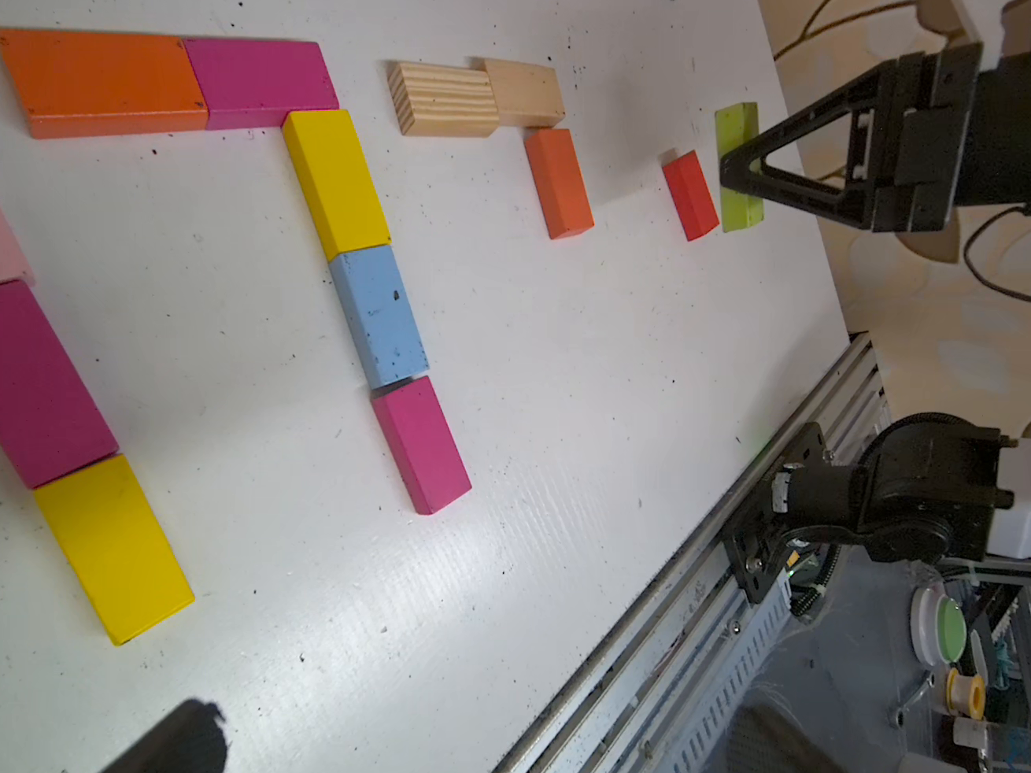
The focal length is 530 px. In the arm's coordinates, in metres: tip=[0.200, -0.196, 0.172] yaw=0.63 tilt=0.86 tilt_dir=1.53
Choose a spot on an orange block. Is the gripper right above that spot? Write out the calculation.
Orange block: at (96, 83)
Going straight down, the gripper lands at: (257, 614)
Gap right in the image ≈ -0.073 m
Gap up in the image ≈ 0.185 m
Image right, in the arm's axes = (cos(yaw), sin(yaw)) = (cos(0.63), sin(0.63)) = (0.808, 0.589)
Image up, in the arm's axes = (-sin(yaw), cos(yaw)) = (-0.589, 0.808)
Move = gap right · image right + gap up · image up = -0.073 · (0.808, 0.589) + 0.185 · (-0.589, 0.808) = (-0.168, 0.106) m
Target = tip + move = (0.200, -0.196) + (-0.168, 0.106) = (0.032, -0.090) m
Distance to move = √((-0.168)² + 0.106²) = 0.199 m
Lined up (within 0.02 m)? 0.199 ≥ 0.02, so no
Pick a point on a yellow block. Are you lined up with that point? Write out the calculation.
Yellow block: at (96, 508)
Going straight down, the gripper lands at: (257, 614)
Gap right in the image ≈ -0.059 m
Gap up in the image ≈ 0.040 m
Image right, in the arm's axes = (cos(yaw), sin(yaw)) = (cos(0.63), sin(0.63)) = (0.808, 0.589)
Image up, in the arm's axes = (-sin(yaw), cos(yaw)) = (-0.589, 0.808)
Move = gap right · image right + gap up · image up = -0.059 · (0.808, 0.589) + 0.040 · (-0.589, 0.808) = (-0.071, -0.002) m
Target = tip + move = (0.200, -0.196) + (-0.071, -0.002) = (0.129, -0.198) m
Distance to move = √((-0.071)² + (-0.002)²) = 0.071 m
Lined up (within 0.02 m)? 0.071 ≥ 0.02, so no
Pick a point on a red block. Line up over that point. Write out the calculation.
Red block: at (683, 171)
Going straight down, the gripper lands at: (257, 614)
Gap right in the image ≈ 0.293 m
Gap up in the image ≈ 0.289 m
Image right, in the arm's axes = (cos(yaw), sin(yaw)) = (cos(0.63), sin(0.63)) = (0.808, 0.589)
Image up, in the arm's axes = (-sin(yaw), cos(yaw)) = (-0.589, 0.808)
Move = gap right · image right + gap up · image up = 0.293 · (0.808, 0.589) + 0.289 · (-0.589, 0.808) = (0.067, 0.406) m
Target = tip + move = (0.200, -0.196) + (0.067, 0.406) = (0.267, 0.210) m
Distance to move = √(0.067² + 0.406²) = 0.411 m
Lined up before moving (within 0.02 m)? 0.411 ≥ 0.02, so no
